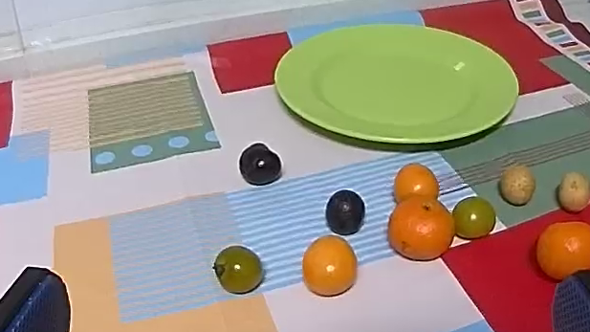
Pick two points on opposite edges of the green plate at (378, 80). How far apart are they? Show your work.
Actual span: about 21.7 cm
Edge pixels: (274, 84), (517, 84)
Span in the image = 517 - 274 = 243 px
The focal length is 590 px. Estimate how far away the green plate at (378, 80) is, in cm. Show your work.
Distance = focal length * actual span / span in the image = 590 * 21.7 / 243 = 52.7 cm
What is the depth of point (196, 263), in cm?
35.5
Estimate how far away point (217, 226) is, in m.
0.38
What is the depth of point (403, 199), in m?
0.38
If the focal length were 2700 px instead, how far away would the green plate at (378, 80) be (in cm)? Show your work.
Distance = focal length * actual span / span in the image = 2700 * 21.7 / 243 = 241.1 cm
